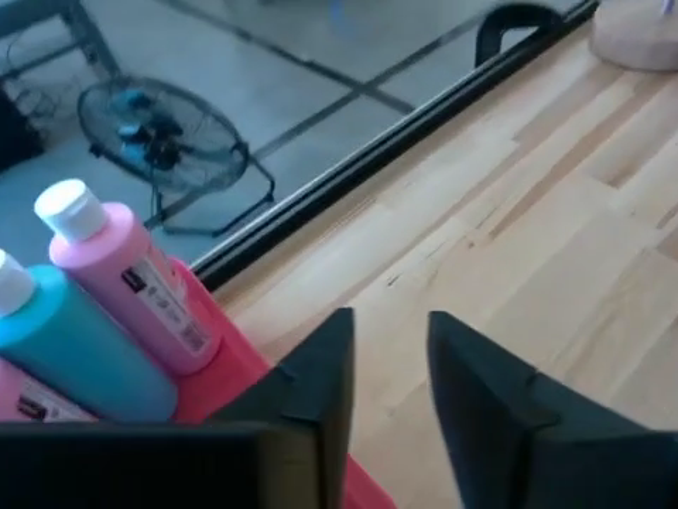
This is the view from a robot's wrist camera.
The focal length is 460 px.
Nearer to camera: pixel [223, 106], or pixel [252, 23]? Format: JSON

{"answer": "pixel [223, 106]"}

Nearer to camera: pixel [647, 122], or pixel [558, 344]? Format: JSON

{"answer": "pixel [558, 344]"}

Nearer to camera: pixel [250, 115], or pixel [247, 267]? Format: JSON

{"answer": "pixel [247, 267]"}

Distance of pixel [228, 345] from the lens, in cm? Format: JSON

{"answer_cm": 35.3}

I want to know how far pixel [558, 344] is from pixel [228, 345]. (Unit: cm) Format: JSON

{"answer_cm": 23.9}

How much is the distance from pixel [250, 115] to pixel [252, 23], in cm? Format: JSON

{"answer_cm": 114.7}

